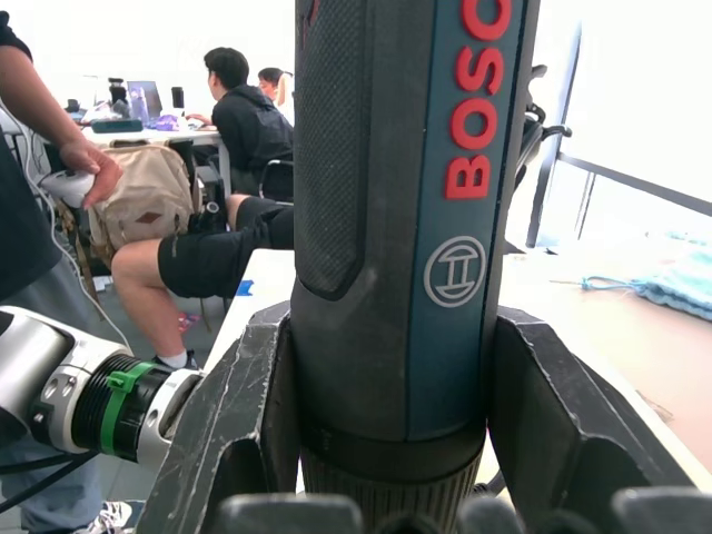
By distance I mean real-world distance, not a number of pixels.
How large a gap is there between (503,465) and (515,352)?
0.070 ft

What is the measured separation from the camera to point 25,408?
24.6cm

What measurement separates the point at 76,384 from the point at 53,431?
0.099 feet

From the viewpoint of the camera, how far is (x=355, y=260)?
0.063 meters

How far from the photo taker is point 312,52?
6.1 centimetres

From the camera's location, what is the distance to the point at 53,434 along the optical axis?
24.6cm

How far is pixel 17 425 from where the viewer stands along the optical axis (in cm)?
24.5

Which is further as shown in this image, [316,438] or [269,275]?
[269,275]

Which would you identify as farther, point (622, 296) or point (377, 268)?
point (622, 296)

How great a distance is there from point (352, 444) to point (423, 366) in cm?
2.0

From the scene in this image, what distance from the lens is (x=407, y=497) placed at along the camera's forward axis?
76mm

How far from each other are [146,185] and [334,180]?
1.268 m

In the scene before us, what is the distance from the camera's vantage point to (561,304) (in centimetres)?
56.3

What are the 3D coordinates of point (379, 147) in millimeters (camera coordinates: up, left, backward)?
(15, -3, -58)

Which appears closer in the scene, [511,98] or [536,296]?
[511,98]

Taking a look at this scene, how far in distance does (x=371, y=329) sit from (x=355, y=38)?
0.040m

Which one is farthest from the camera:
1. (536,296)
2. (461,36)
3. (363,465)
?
(536,296)

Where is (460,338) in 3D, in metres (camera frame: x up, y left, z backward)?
(-0.012, -0.016, -0.068)

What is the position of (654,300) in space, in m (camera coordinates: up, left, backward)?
(-0.051, -0.408, -0.591)

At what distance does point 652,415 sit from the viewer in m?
0.371

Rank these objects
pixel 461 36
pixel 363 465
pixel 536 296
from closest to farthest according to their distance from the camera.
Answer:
pixel 461 36, pixel 363 465, pixel 536 296

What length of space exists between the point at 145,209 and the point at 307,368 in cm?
128.7

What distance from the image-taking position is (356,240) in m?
0.062
